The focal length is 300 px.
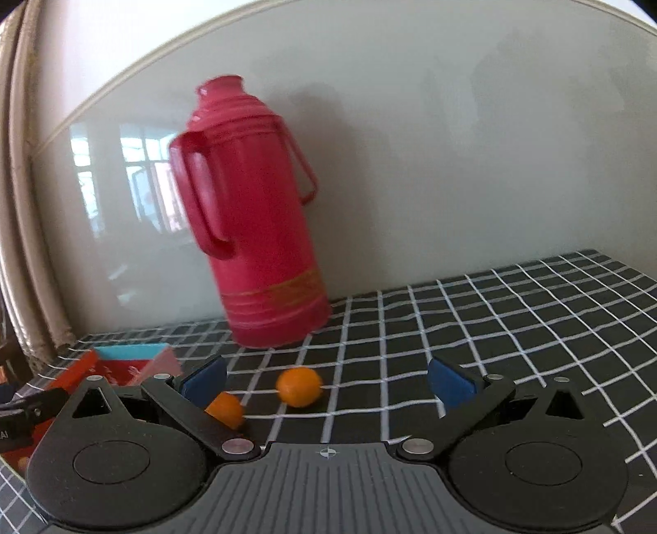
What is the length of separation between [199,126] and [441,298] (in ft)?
1.22

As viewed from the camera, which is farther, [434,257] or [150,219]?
[150,219]

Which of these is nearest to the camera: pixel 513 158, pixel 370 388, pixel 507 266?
pixel 370 388

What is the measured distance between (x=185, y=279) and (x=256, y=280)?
0.25 metres

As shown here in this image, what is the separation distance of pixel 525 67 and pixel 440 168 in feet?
0.85

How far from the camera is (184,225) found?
49.8 cm

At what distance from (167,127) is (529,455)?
604 millimetres

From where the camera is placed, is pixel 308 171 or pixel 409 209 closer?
pixel 308 171

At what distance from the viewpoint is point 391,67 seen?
0.38 meters

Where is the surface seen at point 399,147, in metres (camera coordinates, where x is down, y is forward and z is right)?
(-0.201, 0.414, 0.108)

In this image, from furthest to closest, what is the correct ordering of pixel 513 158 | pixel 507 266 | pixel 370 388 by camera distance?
pixel 507 266 > pixel 513 158 > pixel 370 388

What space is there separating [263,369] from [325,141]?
1.082 feet

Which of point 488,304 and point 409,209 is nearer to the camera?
point 488,304

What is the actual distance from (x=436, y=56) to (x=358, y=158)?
219mm

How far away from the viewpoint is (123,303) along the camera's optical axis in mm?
572

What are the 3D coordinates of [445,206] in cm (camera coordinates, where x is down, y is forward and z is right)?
(-11.5, 43.1, 18.0)

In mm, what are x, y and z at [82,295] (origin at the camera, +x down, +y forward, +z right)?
(30, 589, -609)

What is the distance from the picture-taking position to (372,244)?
46.4 centimetres

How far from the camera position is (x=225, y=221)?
1.064 ft

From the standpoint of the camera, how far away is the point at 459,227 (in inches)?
17.17

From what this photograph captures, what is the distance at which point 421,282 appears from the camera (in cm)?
47.0

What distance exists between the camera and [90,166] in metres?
0.49

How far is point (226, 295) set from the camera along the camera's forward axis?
0.38 meters
